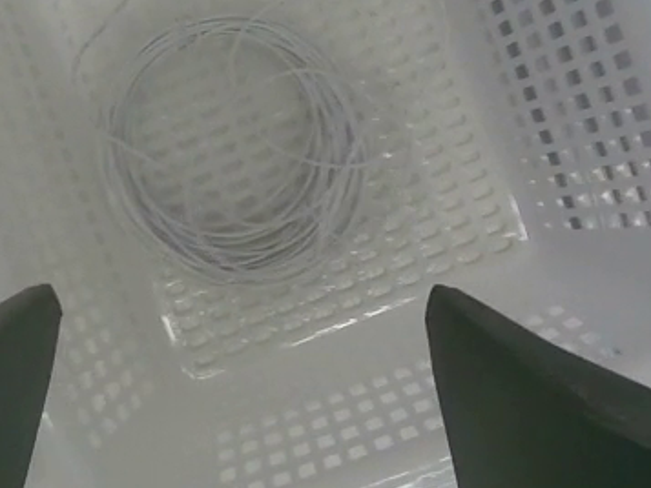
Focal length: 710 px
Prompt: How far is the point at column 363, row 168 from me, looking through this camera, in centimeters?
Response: around 35.6 cm

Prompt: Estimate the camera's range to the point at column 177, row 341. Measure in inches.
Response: around 13.9 in

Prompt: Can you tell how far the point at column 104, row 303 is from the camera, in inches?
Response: around 12.4 in

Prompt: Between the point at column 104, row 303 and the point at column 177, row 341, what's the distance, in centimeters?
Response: around 5.1 cm

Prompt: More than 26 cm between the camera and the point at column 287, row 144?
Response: yes

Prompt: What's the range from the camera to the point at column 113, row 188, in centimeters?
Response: around 33.9 cm

